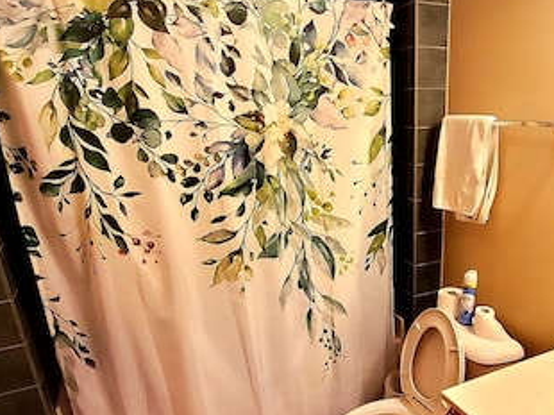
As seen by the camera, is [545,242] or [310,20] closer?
[545,242]

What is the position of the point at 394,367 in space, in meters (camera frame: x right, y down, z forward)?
(0.56, 0.77, 2.11)

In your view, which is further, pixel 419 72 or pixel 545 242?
pixel 419 72

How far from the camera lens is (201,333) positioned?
5.82 feet

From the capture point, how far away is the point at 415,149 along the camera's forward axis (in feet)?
6.21

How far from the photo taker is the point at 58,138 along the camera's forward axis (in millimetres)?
1573

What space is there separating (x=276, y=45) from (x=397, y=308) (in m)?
1.27

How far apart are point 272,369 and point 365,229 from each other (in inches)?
27.1

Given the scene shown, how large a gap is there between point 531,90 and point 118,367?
1659 mm

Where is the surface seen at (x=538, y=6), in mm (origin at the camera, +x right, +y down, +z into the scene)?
(817, -620, 1422)

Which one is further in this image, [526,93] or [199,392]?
[199,392]

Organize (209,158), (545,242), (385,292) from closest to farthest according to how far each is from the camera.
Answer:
1. (545,242)
2. (209,158)
3. (385,292)

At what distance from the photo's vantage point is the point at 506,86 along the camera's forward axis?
1.57 meters

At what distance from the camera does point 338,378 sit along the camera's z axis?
2006 millimetres

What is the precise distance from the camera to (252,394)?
1877 millimetres

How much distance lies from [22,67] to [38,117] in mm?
129

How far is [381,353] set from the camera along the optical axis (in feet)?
6.80

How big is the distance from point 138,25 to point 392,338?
1528 mm

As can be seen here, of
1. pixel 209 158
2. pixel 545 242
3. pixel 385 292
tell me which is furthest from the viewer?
pixel 385 292

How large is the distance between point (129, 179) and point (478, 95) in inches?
48.8

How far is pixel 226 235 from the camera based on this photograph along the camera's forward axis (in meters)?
1.75

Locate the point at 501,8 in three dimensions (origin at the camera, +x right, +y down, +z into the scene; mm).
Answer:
(767, -668, 1578)

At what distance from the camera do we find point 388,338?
2.07 m
